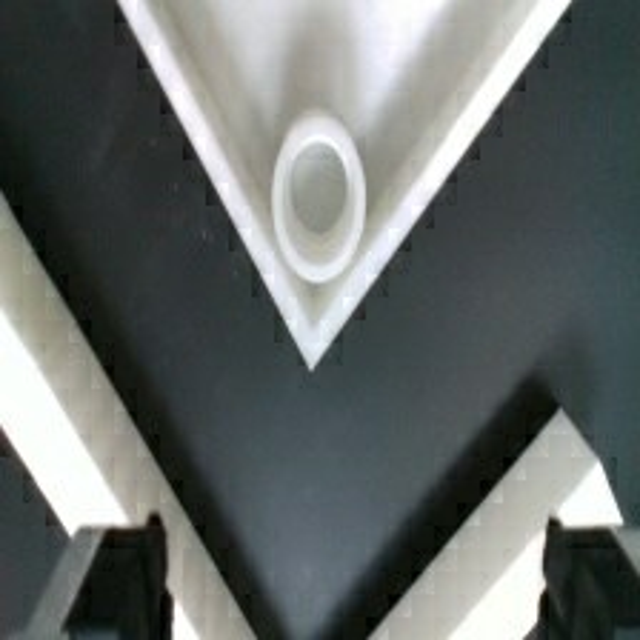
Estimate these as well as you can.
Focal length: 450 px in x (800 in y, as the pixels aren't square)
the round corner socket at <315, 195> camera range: 17.4 cm
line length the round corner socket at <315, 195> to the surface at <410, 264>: 4.3 cm
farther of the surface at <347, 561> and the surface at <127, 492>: the surface at <347, 561>
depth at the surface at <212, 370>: 18.9 cm
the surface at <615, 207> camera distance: 18.6 cm
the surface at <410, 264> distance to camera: 18.6 cm
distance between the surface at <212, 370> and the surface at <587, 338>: 16.0 cm
